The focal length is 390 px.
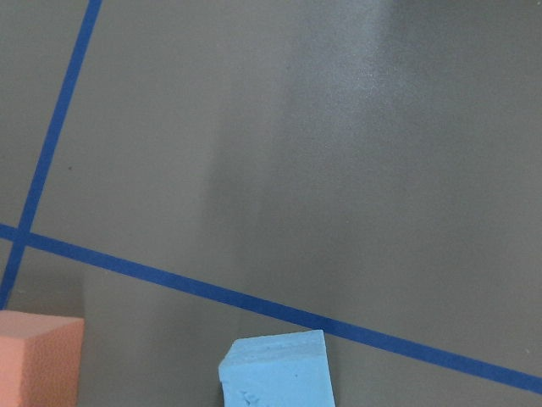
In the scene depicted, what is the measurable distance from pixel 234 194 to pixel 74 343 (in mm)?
147

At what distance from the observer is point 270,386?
201 mm

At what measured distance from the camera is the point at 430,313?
0.254 metres

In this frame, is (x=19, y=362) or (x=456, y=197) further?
(x=456, y=197)

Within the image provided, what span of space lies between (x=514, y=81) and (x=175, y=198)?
0.802 feet

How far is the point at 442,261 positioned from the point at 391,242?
0.113 ft

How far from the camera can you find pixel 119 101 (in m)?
0.285

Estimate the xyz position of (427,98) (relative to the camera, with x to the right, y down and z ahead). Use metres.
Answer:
(0.106, -0.070, 0.266)

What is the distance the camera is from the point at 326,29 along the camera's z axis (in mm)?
277

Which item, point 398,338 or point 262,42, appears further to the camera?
point 262,42

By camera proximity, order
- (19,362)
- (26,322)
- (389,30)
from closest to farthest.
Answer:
(19,362) → (26,322) → (389,30)

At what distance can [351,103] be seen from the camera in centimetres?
27.1

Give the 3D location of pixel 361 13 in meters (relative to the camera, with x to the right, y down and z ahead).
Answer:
(0.063, -0.133, 0.275)

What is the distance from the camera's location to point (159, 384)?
0.265 metres

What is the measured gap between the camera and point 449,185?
0.854 ft

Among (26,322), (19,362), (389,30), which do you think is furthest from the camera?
(389,30)

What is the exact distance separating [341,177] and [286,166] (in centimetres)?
3.8

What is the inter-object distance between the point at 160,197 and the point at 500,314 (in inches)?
9.43

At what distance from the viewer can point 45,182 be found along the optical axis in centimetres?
28.5

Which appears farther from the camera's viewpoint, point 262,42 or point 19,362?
point 262,42

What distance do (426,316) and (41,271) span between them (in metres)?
0.268

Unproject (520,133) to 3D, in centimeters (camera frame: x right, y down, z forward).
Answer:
(16.6, -4.6, 25.9)

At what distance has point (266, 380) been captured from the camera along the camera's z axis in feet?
0.660
